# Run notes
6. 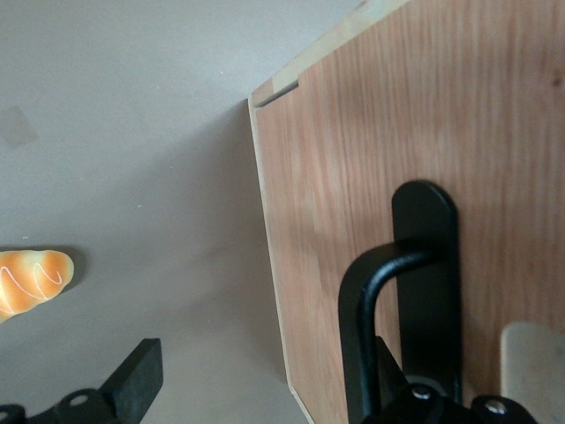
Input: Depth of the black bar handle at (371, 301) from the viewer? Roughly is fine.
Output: 5 in
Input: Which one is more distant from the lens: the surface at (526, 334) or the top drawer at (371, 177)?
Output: the top drawer at (371, 177)
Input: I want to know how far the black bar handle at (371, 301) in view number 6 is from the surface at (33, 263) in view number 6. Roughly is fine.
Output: 11 in
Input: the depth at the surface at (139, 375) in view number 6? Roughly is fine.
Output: 5 in
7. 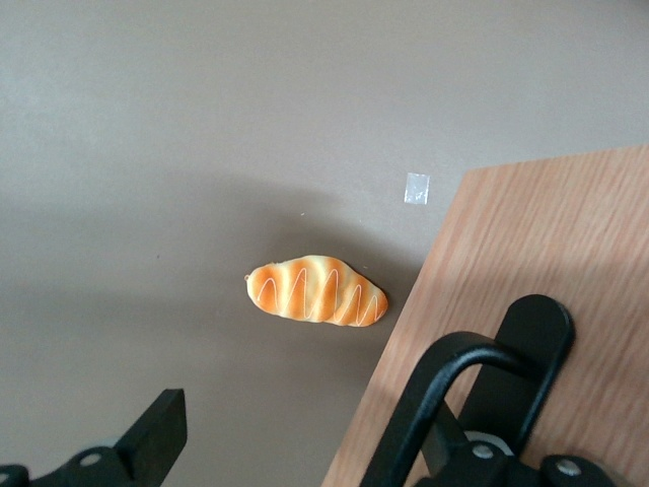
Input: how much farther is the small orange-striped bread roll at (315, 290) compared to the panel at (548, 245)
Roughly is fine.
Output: 8 in
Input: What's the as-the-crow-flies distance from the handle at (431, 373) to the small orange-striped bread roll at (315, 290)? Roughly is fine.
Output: 9 in
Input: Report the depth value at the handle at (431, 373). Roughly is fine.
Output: 5 in
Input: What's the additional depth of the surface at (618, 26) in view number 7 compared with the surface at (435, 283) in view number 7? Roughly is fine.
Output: 9 in
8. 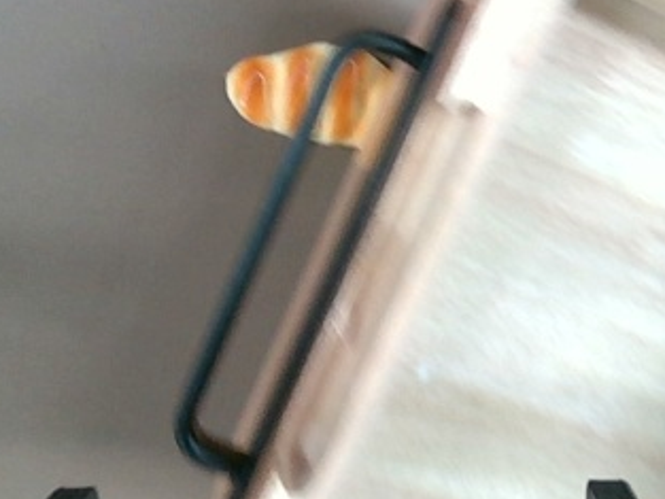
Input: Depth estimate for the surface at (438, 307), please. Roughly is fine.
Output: 14 in
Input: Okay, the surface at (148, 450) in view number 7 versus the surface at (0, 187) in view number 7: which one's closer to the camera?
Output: the surface at (148, 450) in view number 7
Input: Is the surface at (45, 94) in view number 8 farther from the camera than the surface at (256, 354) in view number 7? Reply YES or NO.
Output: YES
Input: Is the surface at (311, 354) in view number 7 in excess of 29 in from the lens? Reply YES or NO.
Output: NO
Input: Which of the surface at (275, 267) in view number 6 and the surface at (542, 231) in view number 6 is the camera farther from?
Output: the surface at (275, 267) in view number 6
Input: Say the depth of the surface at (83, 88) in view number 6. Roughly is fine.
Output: 12 in
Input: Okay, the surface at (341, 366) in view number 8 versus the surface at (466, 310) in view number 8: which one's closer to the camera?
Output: the surface at (341, 366) in view number 8
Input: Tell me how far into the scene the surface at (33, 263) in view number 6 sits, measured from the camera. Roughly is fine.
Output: 11 in
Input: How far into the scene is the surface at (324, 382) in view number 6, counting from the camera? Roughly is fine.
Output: 11 in
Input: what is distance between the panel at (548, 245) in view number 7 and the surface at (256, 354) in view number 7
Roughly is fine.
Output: 12 in
